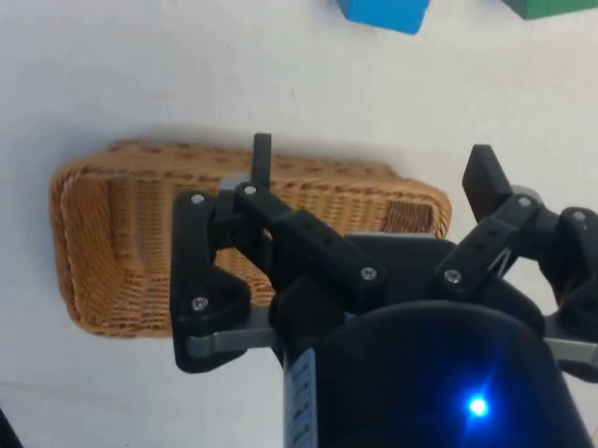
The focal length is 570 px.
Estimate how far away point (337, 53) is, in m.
0.41
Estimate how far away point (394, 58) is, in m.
0.42
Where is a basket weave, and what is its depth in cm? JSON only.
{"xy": [113, 195], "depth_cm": 45.6}
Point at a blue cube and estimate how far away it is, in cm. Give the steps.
Position in the image: (402, 16)
Edges: (347, 17), (423, 17)
Size in pixels = 423 - 347 = 76 px
Real size ≈ 4.7 cm
Distance from the camera = focal length × real size / size in pixels = 570 × 4.7 / 76 = 35.2 cm
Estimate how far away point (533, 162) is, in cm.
49.9
